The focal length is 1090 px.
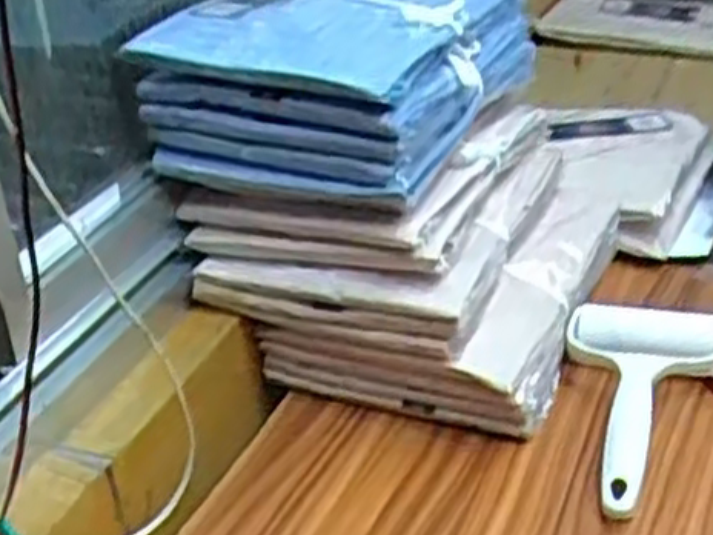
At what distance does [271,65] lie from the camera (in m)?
0.717

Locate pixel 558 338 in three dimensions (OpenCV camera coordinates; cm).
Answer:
(15.2, 5.4, 82.6)

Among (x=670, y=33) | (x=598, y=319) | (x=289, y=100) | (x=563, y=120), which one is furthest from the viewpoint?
(x=670, y=33)

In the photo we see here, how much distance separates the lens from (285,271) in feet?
2.643

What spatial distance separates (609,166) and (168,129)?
43.2 cm

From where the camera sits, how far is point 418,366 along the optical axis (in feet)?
2.555

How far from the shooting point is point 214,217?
2.699 ft

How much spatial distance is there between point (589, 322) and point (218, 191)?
298 millimetres

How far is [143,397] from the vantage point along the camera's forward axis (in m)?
0.751

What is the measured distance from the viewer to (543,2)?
151.9 centimetres

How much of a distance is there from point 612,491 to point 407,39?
0.338m

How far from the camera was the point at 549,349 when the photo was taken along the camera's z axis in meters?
0.810

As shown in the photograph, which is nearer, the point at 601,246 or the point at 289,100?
the point at 289,100

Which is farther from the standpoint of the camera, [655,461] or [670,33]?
[670,33]

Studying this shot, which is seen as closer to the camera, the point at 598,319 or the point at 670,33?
the point at 598,319

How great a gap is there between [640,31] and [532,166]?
60.1 centimetres

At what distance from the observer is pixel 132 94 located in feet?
2.554

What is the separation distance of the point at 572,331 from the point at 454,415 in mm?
118

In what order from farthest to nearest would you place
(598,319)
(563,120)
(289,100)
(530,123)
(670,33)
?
1. (670,33)
2. (563,120)
3. (530,123)
4. (598,319)
5. (289,100)

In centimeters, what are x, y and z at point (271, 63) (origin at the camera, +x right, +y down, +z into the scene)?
(-5.7, -13.5, 71.8)

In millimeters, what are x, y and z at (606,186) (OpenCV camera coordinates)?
(220, -71, 969)

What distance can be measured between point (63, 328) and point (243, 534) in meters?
0.184

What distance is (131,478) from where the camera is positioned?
74.7cm
